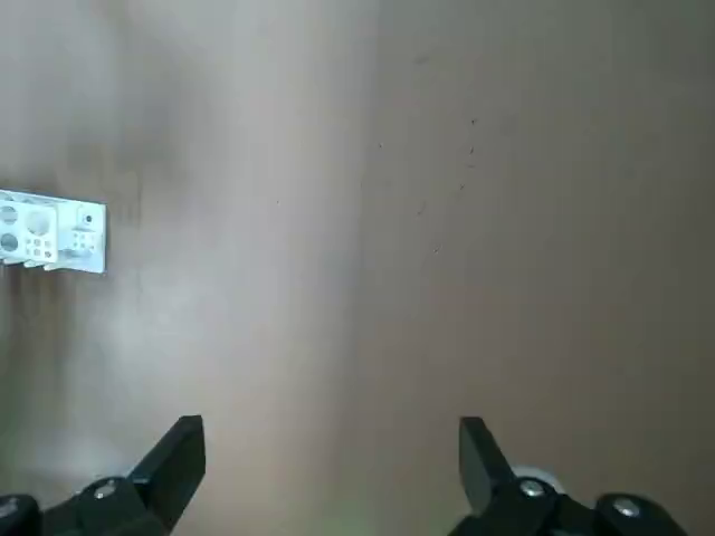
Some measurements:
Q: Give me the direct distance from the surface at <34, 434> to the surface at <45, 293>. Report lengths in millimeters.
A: 239 millimeters
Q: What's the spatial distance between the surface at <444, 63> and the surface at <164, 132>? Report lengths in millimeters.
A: 377 millimeters
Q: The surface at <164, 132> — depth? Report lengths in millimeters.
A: 579 millimeters
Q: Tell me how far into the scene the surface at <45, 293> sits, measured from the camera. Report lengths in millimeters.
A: 637 millimeters
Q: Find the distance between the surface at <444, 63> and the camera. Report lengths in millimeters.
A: 534 millimeters
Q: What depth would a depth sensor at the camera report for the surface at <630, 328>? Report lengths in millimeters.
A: 574 millimeters
